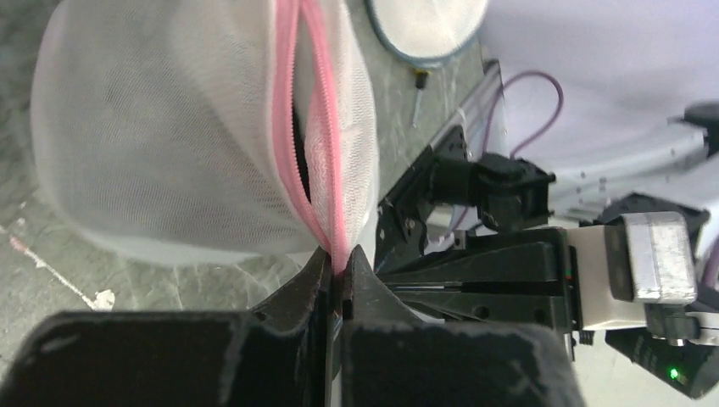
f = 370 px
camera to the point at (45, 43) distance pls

Approximately 18.3 centimetres.

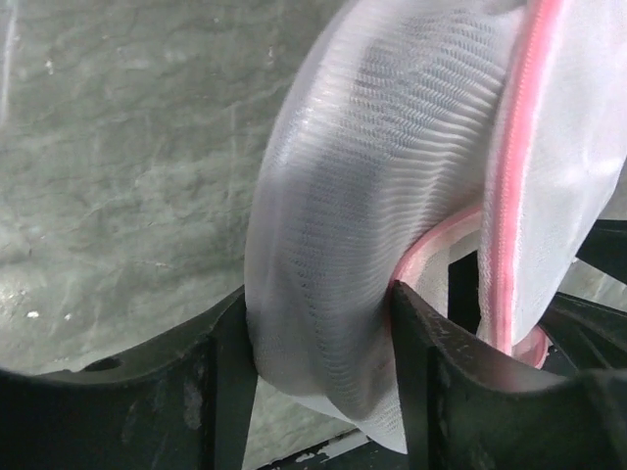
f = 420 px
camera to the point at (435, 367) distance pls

Approximately 7.6 centimetres.

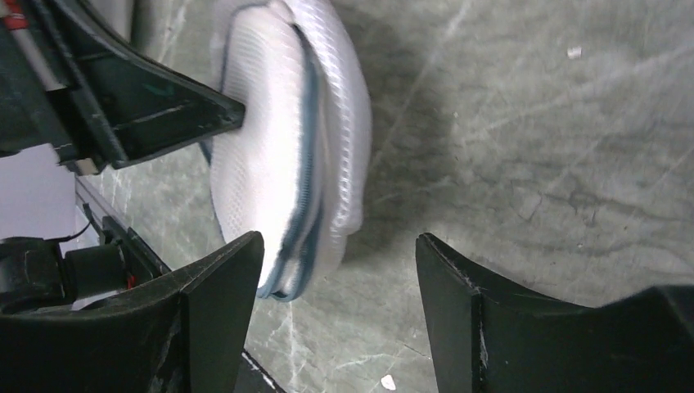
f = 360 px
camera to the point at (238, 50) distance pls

Approximately 21.1 centimetres.

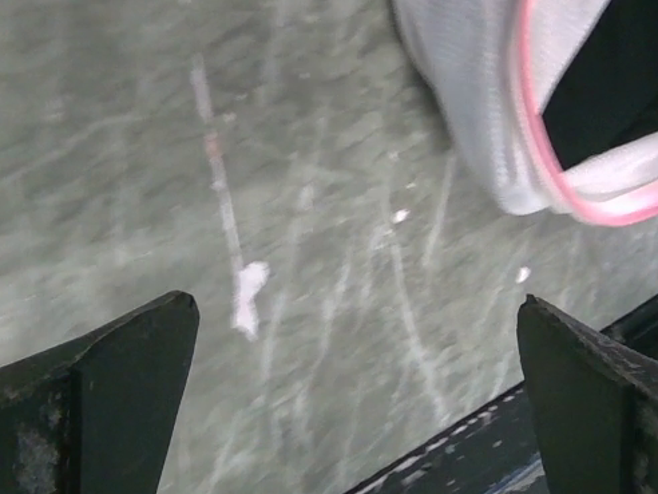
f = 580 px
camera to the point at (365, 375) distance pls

Approximately 28.6 centimetres.

